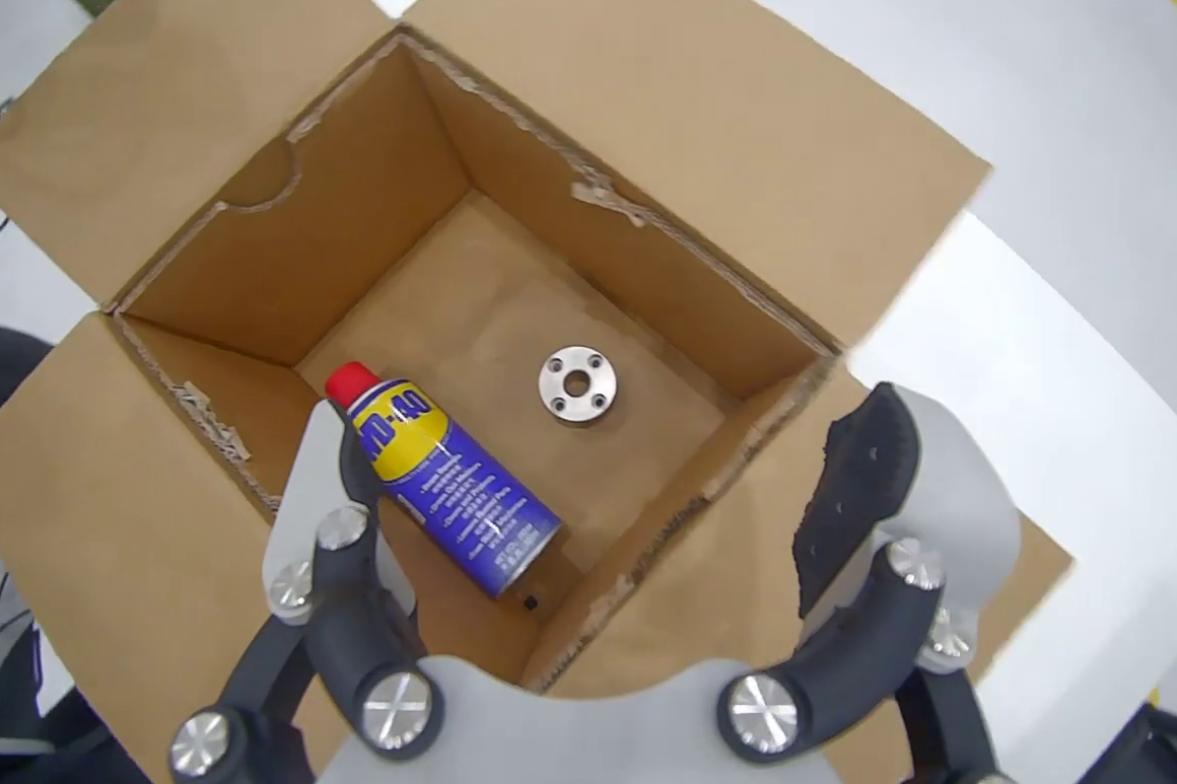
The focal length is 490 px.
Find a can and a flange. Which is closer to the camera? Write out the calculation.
Can: at (444, 479), depth ~ 31.1 cm
Flange: at (578, 382), depth ~ 37.2 cm
Comparison: 31.1 < 37.2
Answer: can
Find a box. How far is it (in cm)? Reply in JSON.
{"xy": [476, 318], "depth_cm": 39.7}
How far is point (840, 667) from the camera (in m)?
0.061
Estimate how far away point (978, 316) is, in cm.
37.9
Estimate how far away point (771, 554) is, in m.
0.204
